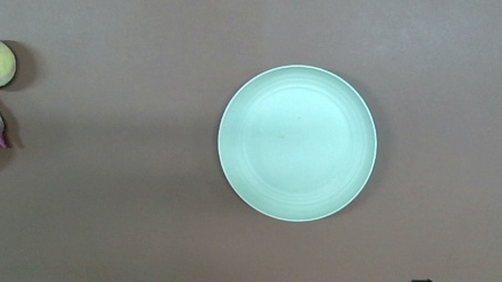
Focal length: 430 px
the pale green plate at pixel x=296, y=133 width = 22.3 centimeters.
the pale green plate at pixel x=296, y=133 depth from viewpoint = 62.5 centimeters.
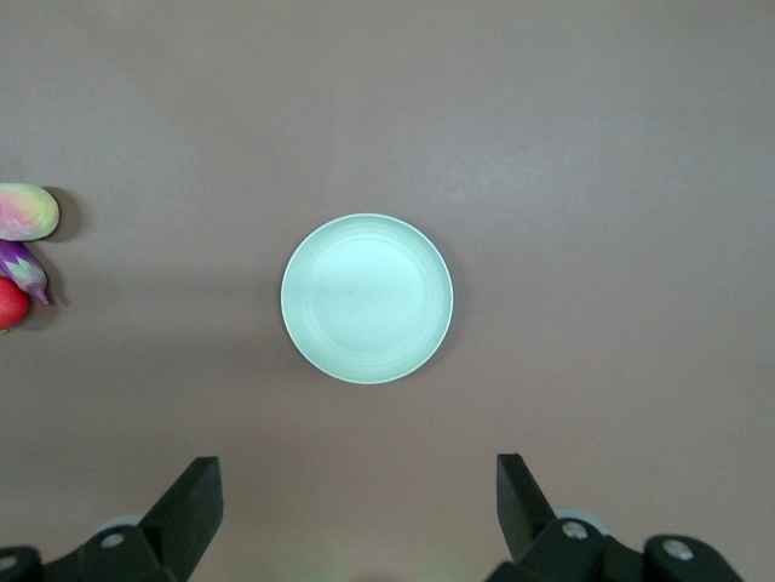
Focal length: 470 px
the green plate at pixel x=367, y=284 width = 22.3 centimeters.
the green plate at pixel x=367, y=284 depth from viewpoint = 62.5 centimeters.
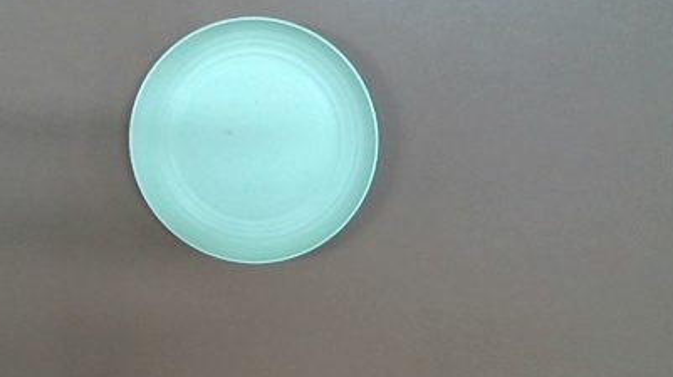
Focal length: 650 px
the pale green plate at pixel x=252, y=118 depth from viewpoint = 59.6 centimeters.
